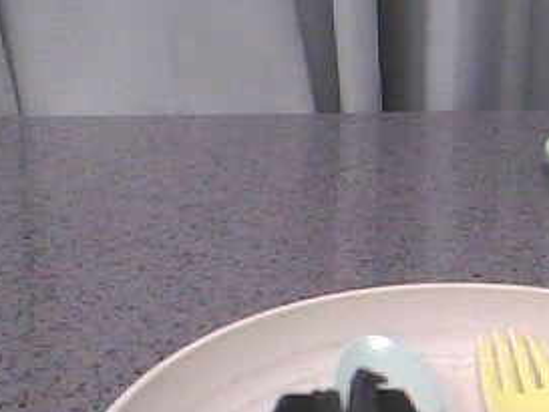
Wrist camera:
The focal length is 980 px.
**Question:** Need depth of point (278,348) from the camera. (in millimetres) Use a full sentence.
**Answer:** The scene depth at point (278,348) is 305 mm.

**Question:** What's the as-the-crow-flies distance from point (147,133) to point (113,59) (millimetres)? Tell me briefly.
**Answer:** Straight-line distance, point (147,133) to point (113,59): 67 mm.

**Question:** Range to point (499,260) (millimetres)? Use a full sentence.
**Answer:** The camera's distance to point (499,260) comes out to 410 mm.

**Question:** Compare the depth of point (356,318) and point (314,272). Which is farther? Use a full sentence.
**Answer:** Between point (356,318) and point (314,272), the object deeper in the scene is point (314,272).

**Question:** Tell me the distance between point (499,260) and point (284,372). (in millimetres) Use a full sentence.
**Answer:** As the crow flies, point (499,260) to point (284,372) is 144 mm.

**Question:** Is it more than 420 mm from the camera to point (113,59)?
**Answer:** Yes

**Question:** Next: point (284,372) or point (147,133), which is closer to the camera? Use a full sentence.
**Answer:** Of point (284,372) and point (147,133), nearest the camera position is point (284,372).

**Question:** How far does point (314,272) sit from point (356,318) (millimetres)? Use a full sentence.
**Answer:** The direct distance between point (356,318) and point (314,272) works out to 89 mm.

